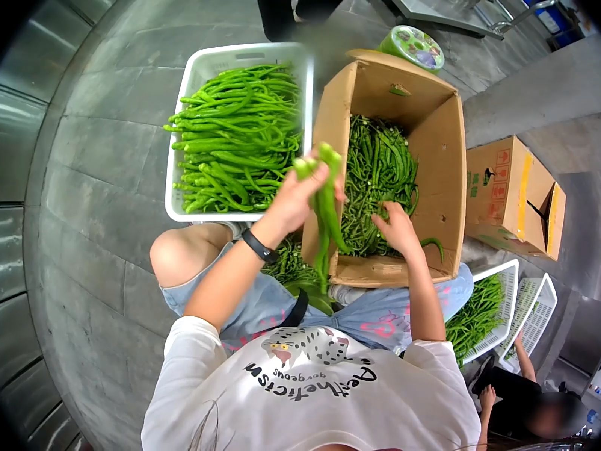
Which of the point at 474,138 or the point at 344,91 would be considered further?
the point at 474,138

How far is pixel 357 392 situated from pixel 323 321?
0.258 meters

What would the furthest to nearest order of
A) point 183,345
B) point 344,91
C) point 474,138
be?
point 474,138 → point 344,91 → point 183,345

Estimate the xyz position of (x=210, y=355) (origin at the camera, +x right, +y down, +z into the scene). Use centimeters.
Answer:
(-12.7, 17.9, 26.5)

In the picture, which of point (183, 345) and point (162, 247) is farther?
point (162, 247)

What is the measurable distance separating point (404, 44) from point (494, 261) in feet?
3.585

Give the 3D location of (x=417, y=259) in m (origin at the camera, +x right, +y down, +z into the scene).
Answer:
(0.215, 0.062, 0.381)

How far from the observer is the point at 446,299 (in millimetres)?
474

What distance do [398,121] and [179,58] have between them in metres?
1.046

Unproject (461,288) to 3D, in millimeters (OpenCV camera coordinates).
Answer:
(408, 159, 466)

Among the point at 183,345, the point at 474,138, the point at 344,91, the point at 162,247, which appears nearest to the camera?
the point at 183,345

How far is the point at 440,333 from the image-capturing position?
35.2 cm

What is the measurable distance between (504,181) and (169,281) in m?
0.875

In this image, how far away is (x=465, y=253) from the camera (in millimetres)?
869

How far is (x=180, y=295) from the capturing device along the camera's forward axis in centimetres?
34.2

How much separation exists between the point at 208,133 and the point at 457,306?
760 mm

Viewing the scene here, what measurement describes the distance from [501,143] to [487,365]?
1348mm

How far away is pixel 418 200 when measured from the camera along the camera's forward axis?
2.324ft

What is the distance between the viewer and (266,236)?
1.066 ft

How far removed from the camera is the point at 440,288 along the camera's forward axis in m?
0.499

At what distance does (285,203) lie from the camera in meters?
0.312

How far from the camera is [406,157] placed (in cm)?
74.5
